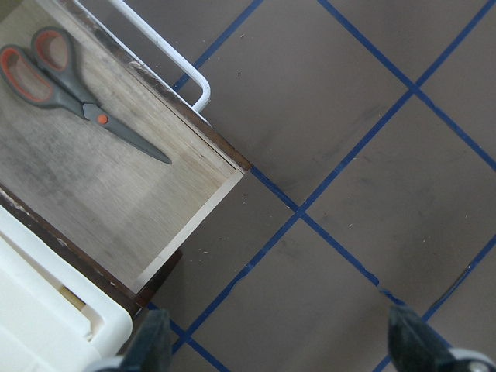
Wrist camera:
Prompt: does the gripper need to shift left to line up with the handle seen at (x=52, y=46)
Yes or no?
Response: yes

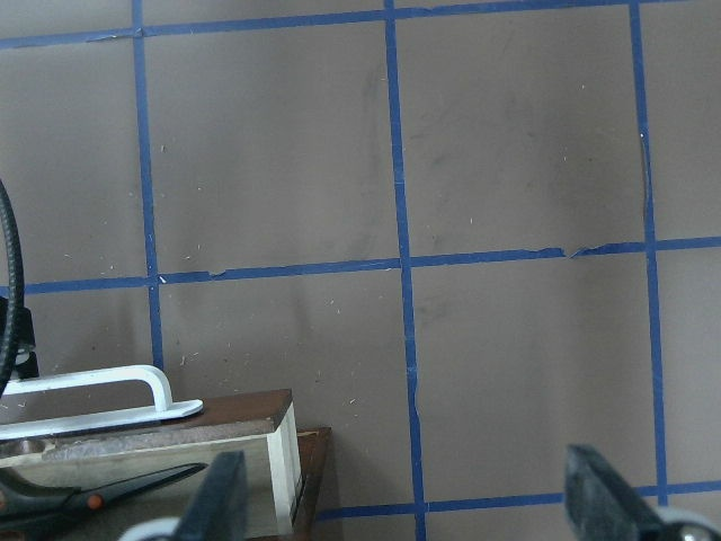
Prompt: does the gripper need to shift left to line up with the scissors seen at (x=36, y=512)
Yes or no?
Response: yes

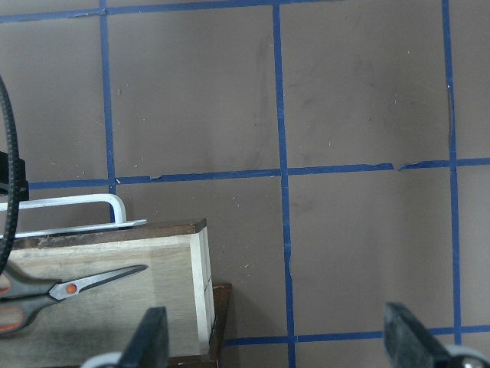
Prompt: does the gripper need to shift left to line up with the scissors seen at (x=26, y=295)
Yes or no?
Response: yes

